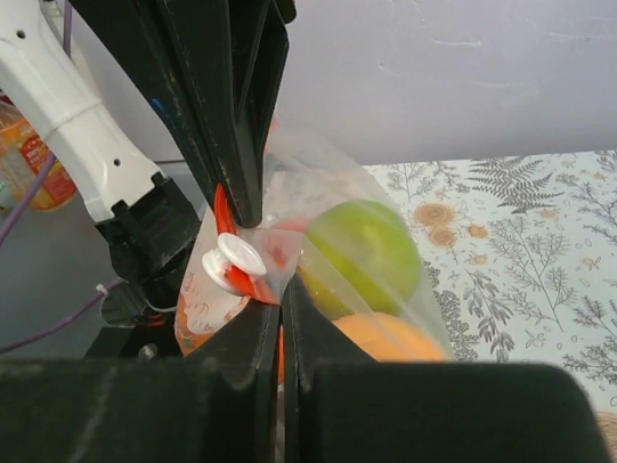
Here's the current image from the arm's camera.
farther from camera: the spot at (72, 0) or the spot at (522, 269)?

It's the spot at (522, 269).

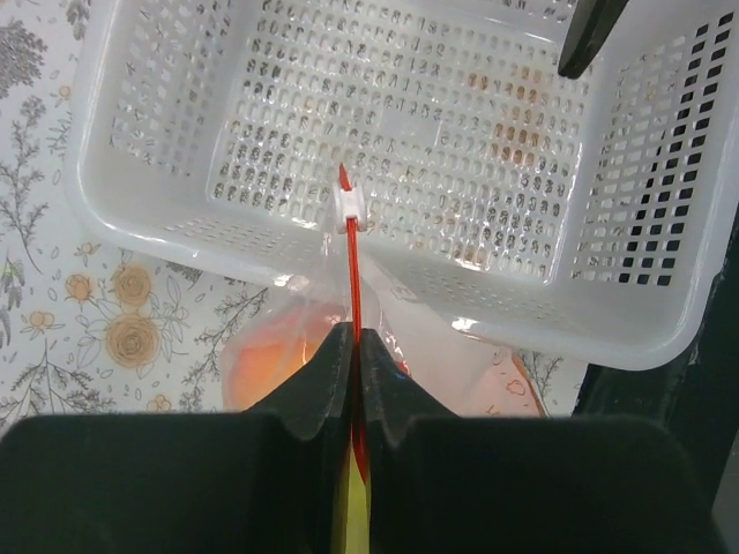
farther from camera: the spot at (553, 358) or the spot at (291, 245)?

It's the spot at (553, 358).

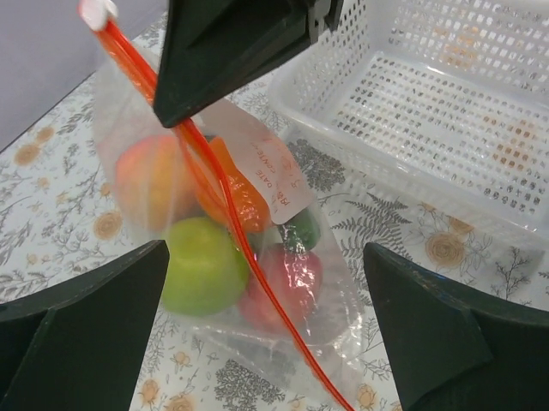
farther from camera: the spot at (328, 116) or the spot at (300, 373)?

It's the spot at (328, 116).

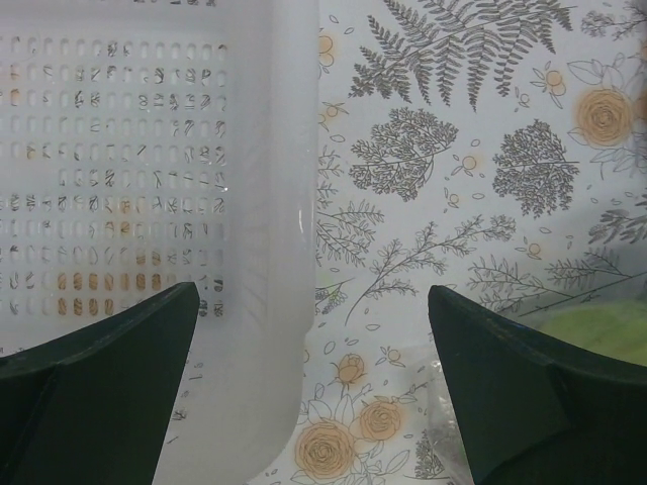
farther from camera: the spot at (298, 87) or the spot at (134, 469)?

It's the spot at (298, 87).

